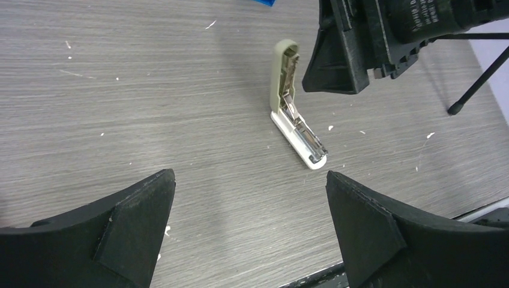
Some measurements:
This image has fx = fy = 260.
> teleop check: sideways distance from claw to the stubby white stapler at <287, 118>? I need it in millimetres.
Right: 50 millimetres
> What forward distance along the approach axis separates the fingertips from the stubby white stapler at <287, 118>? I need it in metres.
0.181 metres
